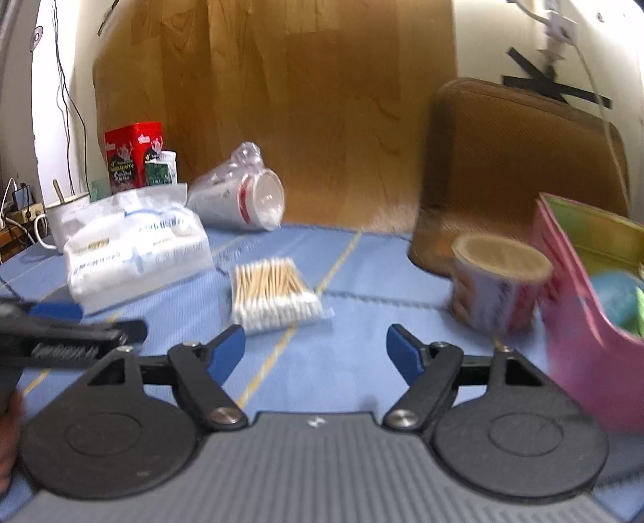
How far from the camera would you say the round can at pixel x=495, y=282 is?
A) 182 millimeters B) 647 millimeters C) 344 millimeters D) 97 millimeters
A
Checking: how far is the brown cushion at pixel x=520, y=169 from my camera right now?
A) 336 millimeters B) 643 millimeters C) 2363 millimeters D) 1233 millimeters
A
Say the depth of the spot at pixel x=478, y=132.
A) 347 millimeters B) 495 millimeters
A
What's the distance to the spot at pixel x=570, y=263 from the camera position?
A) 156 millimeters B) 100 millimeters
A
I need the actual distance from the spot at pixel x=570, y=263 to the brown cushion at pixel x=520, y=169, not the on-screen one.
A) 24 millimeters B) 113 millimeters C) 52 millimeters D) 245 millimeters
D
The spot at pixel x=291, y=20 is how far from the camera?
A) 630 millimeters B) 216 millimeters C) 369 millimeters D) 126 millimeters
C
hey which is further back, the spot at pixel x=153, y=494 or the spot at pixel x=404, y=173
A) the spot at pixel x=404, y=173 B) the spot at pixel x=153, y=494
A
How far is the spot at pixel x=404, y=173 from the round can at pixel x=495, y=282?
A) 481 millimeters B) 291 millimeters
B
